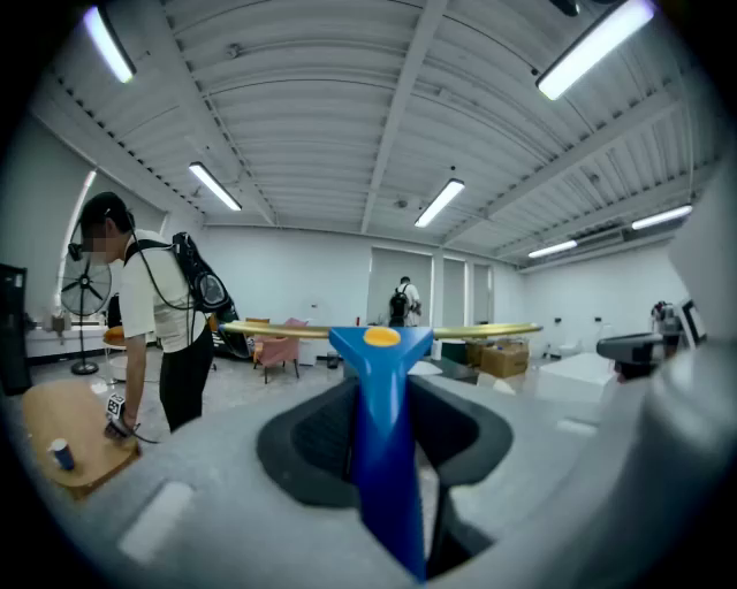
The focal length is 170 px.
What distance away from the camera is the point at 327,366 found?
2.810m

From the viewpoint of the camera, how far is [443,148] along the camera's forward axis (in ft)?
4.754

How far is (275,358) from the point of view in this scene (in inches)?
81.63

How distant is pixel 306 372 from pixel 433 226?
350.3 centimetres

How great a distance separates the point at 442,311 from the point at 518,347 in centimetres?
174.2

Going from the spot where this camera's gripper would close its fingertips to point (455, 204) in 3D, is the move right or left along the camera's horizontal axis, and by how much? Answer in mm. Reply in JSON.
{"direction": "right", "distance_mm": 1240}

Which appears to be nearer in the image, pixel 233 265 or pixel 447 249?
pixel 233 265

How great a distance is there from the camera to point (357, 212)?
293.6 cm

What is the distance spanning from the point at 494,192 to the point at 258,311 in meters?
4.458

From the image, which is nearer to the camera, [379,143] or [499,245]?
[379,143]

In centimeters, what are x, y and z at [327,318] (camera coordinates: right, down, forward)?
(-93.7, 49.3, 327.9)

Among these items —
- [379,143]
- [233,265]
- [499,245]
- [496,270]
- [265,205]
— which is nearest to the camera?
[379,143]

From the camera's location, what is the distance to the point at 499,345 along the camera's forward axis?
2.951 metres

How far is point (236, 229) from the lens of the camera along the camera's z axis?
3022 mm

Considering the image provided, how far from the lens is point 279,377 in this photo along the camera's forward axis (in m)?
2.115

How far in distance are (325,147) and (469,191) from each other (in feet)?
6.394

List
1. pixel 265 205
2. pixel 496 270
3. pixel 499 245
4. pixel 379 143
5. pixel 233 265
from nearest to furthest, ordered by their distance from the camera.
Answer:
pixel 379 143 → pixel 265 205 → pixel 233 265 → pixel 499 245 → pixel 496 270

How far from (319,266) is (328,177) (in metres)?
1.731

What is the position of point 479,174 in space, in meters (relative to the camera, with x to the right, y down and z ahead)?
(1.269, -1.459, 1.704)

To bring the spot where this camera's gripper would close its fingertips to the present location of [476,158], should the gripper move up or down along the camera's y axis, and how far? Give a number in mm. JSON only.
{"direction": "up", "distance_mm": 1543}

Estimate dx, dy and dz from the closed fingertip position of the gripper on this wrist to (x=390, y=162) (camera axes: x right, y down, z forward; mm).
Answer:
(165, -1574, 1639)

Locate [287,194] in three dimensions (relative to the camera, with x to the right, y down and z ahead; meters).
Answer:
(-1.413, -1.563, 2.384)

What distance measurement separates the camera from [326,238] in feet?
11.254

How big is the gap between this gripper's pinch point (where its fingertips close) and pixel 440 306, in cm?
398.5

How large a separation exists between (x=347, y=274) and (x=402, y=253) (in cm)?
135.0

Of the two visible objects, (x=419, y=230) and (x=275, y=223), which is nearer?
(x=275, y=223)

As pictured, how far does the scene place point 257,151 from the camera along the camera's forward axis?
1.452m
